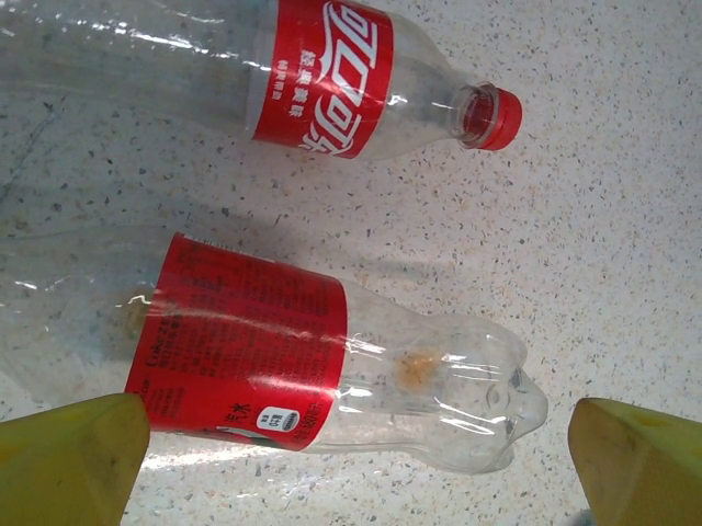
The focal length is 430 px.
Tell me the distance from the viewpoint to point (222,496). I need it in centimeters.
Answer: 19.6
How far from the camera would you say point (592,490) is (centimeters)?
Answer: 8.5
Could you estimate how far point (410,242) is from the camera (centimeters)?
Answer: 23.4
